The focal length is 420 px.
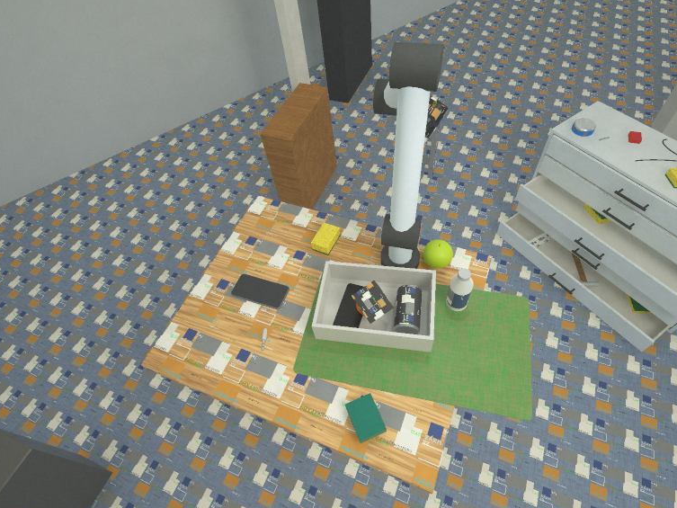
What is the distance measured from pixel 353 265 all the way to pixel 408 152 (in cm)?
35.8

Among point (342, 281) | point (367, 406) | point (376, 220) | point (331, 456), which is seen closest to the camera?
point (367, 406)

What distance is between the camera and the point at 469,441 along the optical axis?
63.75 inches

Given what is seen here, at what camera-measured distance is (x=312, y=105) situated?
2053 mm

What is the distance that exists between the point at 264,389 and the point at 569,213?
1.61 meters

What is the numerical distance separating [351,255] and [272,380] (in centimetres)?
42.6

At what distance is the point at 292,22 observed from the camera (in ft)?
6.52

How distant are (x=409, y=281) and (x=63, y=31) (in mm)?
2385

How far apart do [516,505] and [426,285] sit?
953 millimetres

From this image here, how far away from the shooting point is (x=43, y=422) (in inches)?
71.47

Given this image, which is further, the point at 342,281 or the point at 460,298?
the point at 342,281

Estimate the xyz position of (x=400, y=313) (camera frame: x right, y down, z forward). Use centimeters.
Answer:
(15.8, 15.1, 105.8)

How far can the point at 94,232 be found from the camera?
2448mm

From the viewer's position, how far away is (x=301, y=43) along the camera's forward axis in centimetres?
211.8

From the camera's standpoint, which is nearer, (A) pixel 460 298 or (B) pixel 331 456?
(A) pixel 460 298

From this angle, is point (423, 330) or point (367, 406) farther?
point (423, 330)

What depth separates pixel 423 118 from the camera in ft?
2.86

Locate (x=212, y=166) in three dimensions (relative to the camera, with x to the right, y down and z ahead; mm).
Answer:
(-814, -564, 2693)

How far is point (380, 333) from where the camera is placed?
3.342ft

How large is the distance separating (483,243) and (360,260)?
1.14 metres

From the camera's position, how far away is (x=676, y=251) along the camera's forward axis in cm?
156.8

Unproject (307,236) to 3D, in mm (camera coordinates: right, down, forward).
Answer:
(-96, -57, 1315)

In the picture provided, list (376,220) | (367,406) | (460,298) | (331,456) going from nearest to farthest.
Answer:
(367,406), (460,298), (331,456), (376,220)
